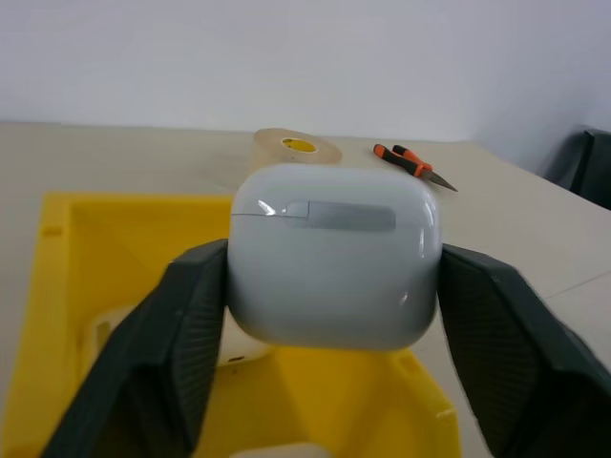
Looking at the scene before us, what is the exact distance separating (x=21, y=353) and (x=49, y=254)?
1.94 inches

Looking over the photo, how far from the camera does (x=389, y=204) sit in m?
0.09

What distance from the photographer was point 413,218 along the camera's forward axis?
8.6 cm

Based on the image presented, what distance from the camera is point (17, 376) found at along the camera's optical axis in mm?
100

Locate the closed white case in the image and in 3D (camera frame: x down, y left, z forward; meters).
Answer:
(333, 256), at (0.006, -0.007, 0.087)

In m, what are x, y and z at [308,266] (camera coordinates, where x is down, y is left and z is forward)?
(0.008, -0.001, 0.087)

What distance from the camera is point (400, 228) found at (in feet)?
0.28

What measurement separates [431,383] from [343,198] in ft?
0.27

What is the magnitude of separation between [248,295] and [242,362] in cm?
14.4

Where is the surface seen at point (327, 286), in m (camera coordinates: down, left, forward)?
(0.013, -0.005, 0.087)

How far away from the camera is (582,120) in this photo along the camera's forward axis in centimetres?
92.9

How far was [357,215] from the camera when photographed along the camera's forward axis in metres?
0.09

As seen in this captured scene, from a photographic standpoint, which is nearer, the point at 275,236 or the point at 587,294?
the point at 275,236

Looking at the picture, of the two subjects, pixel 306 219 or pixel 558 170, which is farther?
pixel 558 170

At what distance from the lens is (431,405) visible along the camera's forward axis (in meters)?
0.12

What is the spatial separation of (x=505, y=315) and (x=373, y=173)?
43 mm

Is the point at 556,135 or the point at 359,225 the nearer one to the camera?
the point at 359,225

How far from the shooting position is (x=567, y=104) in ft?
2.91
